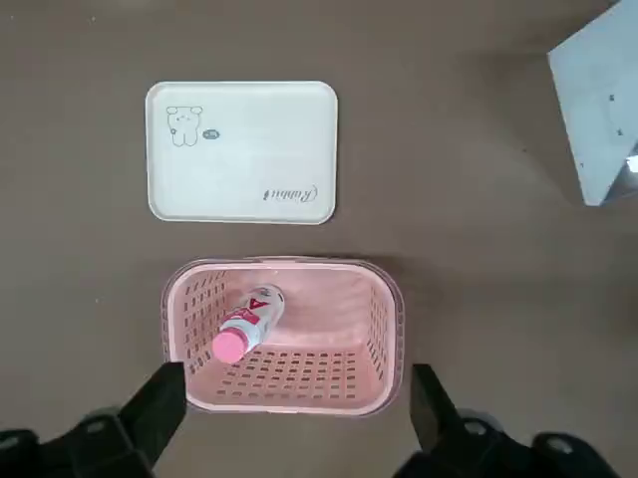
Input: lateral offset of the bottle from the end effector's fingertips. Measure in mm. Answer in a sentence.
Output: Measured sideways from the fingers, the position of the bottle is 90 mm left.
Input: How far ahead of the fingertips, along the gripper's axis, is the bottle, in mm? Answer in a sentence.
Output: In the pointing direction, the distance still to close between the jaws and the bottle is 306 mm.
